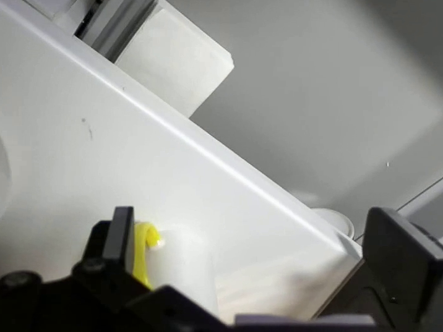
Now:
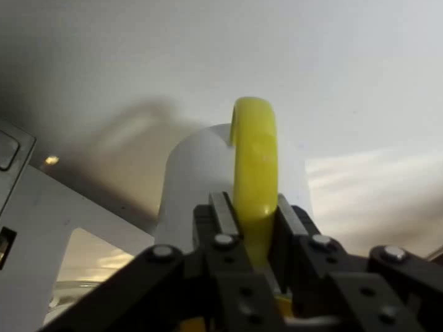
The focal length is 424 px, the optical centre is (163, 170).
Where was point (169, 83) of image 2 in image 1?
hidden
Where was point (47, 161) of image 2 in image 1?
hidden
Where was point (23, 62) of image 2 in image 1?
out of view
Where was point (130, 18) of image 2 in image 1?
[58, 238]
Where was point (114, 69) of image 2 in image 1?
[52, 263]
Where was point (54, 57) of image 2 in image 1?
[14, 259]
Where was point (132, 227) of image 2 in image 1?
out of view
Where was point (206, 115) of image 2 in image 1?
hidden
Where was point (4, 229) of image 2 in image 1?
out of view
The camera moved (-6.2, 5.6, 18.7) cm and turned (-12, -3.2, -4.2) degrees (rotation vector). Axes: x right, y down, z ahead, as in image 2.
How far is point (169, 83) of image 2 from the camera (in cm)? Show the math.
Same point in image 1: hidden, so can't triangulate
Depth ≈ 26.1 cm
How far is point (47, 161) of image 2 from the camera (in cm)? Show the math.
Same point in image 1: hidden, so can't triangulate
Depth ≈ 32.1 cm
